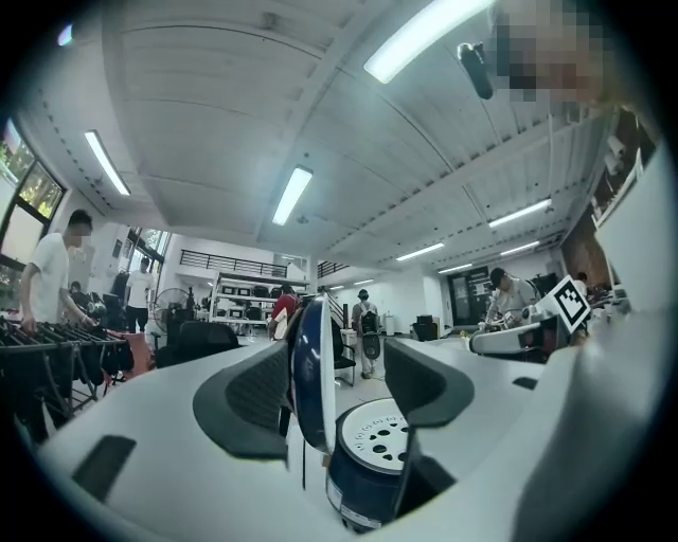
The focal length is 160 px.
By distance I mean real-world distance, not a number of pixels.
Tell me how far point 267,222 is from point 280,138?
183.2 centimetres

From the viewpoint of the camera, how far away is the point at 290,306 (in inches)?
77.59

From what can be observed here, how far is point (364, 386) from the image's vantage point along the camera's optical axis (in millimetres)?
2153

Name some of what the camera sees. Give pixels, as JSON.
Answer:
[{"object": "lid", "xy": [311, 371]}]

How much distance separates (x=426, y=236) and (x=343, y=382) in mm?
3564

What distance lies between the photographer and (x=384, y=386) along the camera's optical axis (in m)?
2.096

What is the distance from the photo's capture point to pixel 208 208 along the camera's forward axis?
2269 mm

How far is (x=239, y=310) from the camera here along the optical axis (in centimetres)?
266.1

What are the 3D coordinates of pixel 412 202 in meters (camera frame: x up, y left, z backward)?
(1.001, -1.178, -2.275)

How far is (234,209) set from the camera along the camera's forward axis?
240.6 cm

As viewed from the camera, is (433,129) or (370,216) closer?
(433,129)

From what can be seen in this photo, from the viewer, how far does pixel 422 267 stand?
4.713 meters

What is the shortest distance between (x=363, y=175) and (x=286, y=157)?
100.4cm

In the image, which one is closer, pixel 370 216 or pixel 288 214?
pixel 288 214

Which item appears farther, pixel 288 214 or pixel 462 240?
pixel 462 240

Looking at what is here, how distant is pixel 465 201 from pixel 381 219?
1.548 meters

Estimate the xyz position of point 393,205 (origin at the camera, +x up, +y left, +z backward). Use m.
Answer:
(1.022, -0.945, -2.516)

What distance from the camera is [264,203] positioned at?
7.763 feet
